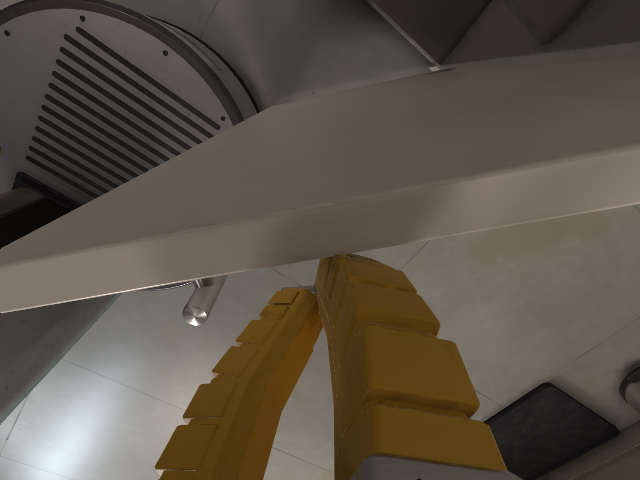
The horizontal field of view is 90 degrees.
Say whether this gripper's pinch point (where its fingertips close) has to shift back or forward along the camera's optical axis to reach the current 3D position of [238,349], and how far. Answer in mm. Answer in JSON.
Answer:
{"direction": "back", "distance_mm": 27}

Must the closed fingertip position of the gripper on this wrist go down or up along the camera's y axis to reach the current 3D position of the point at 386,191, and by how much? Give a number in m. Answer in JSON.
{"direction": "up", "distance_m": 0.038}

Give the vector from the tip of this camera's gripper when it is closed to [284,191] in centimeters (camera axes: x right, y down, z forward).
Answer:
(-1.6, -4.0, -3.4)

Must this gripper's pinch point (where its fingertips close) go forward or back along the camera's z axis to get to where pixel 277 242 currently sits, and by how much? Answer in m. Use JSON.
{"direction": "back", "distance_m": 0.045}

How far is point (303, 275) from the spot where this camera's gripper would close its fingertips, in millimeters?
887

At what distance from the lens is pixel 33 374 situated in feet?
1.371

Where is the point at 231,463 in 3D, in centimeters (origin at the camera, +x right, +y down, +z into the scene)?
(-2.2, 5.5, 7.8)

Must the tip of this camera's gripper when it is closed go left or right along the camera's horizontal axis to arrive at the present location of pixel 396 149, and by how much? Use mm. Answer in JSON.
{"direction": "right", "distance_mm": 27}

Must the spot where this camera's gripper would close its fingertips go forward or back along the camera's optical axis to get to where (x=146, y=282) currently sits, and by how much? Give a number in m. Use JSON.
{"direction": "back", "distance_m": 0.039}

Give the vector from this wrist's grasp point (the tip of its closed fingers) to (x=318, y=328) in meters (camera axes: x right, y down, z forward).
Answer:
(-0.005, 0.011, -0.012)

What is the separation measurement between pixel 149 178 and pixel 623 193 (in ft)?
0.672

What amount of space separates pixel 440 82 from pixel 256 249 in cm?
38.1

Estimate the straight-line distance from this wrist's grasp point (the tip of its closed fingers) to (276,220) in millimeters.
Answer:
59

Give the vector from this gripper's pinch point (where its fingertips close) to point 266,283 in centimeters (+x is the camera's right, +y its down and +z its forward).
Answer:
(-17.8, 11.8, 89.4)

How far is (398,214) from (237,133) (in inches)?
10.49

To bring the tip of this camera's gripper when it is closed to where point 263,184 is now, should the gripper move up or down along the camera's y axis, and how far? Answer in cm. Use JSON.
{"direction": "up", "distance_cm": 4.5}

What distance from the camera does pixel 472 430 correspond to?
0.041 metres

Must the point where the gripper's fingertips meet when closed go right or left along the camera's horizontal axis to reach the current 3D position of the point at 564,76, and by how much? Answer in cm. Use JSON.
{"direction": "right", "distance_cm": 16.4}

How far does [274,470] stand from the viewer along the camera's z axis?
1516mm

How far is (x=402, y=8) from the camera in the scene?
63.2 centimetres
